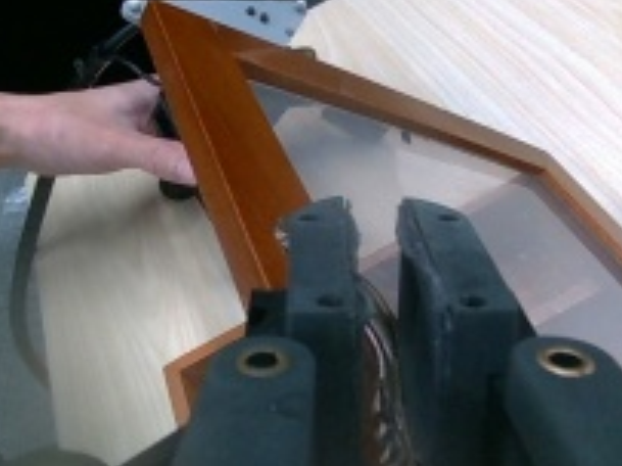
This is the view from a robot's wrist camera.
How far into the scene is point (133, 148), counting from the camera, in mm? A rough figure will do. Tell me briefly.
Estimated at 355 mm.
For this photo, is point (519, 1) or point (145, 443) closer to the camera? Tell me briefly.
Closer: point (145, 443)
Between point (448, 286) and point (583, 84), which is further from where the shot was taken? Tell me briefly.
Farther: point (583, 84)
